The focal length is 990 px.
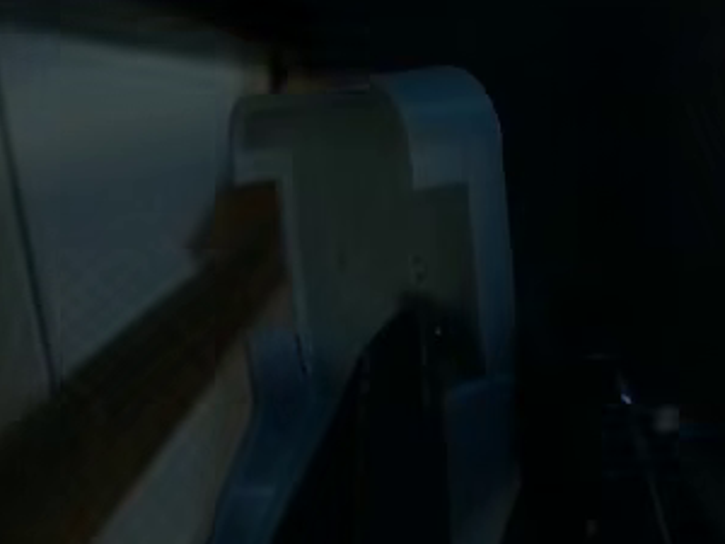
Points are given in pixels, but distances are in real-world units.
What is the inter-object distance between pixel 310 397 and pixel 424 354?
0.121 ft

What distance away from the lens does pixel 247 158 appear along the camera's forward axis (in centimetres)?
15.2

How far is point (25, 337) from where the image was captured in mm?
664

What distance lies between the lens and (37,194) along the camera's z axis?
2.132 feet

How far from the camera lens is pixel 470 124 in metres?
0.11

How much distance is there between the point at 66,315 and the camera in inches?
25.89

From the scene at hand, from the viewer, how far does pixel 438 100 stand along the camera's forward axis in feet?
0.37

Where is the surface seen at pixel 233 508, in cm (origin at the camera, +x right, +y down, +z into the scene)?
(-1.7, 3.2, 13.5)

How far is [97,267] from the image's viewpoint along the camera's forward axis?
2.132 ft

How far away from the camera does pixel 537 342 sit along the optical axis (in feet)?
0.36

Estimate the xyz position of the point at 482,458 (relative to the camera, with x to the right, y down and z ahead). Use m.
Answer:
(0.012, 0.018, 0.096)

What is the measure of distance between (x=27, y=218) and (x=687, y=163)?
42.7 centimetres

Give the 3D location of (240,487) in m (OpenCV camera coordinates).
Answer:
(-0.016, 0.029, 0.136)

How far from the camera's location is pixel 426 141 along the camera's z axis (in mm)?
112
